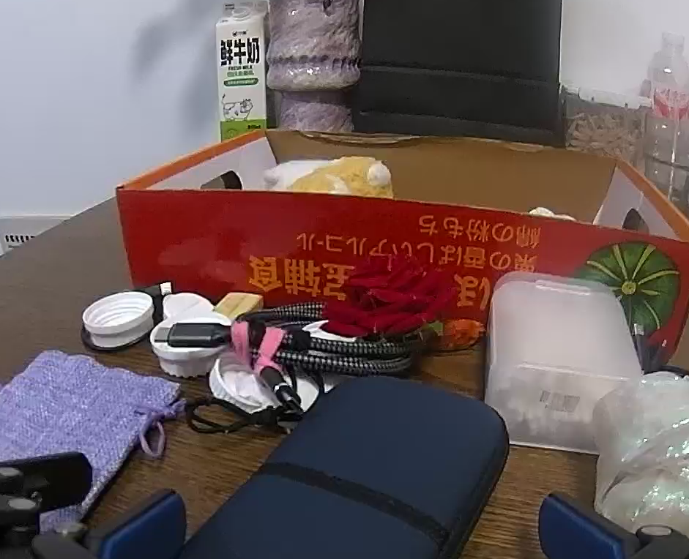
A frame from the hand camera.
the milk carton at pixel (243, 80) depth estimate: 74.8 centimeters
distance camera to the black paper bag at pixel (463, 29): 61.4 centimeters
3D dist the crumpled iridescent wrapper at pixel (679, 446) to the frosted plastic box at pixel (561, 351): 6.8 centimeters
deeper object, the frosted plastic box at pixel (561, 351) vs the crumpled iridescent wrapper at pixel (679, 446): The frosted plastic box
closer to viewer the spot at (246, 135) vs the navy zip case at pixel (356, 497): The navy zip case at pixel (356, 497)
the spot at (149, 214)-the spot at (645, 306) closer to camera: The spot at (645, 306)
